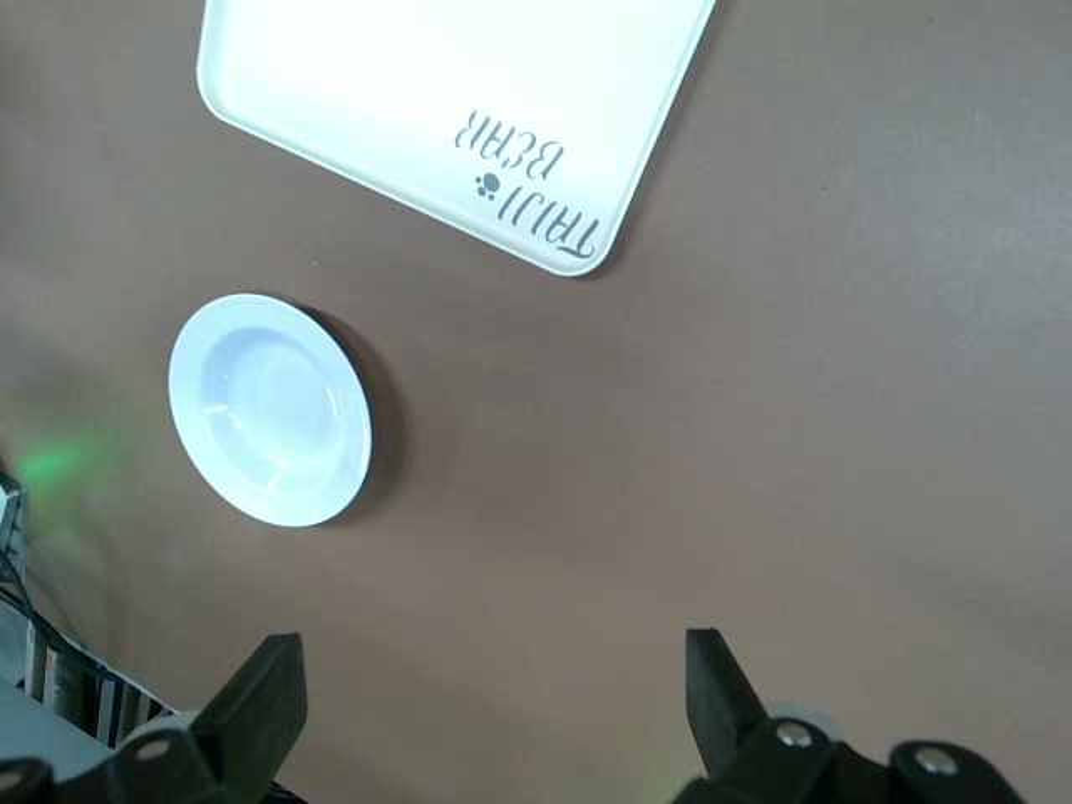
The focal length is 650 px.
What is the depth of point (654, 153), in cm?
45.1
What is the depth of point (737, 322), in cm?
46.6
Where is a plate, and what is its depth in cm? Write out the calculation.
Position in the image: (270, 406)
Edge pixels: (215, 300), (325, 520)
Apparent size = sqrt((325 - 215)^2 + (520 - 300)^2) = 246 px
True size ≈ 22.0 cm
Distance from the camera = focal length * true size / apparent size = 650 * 22.0 / 246 = 58.1 cm
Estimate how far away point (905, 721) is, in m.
0.509
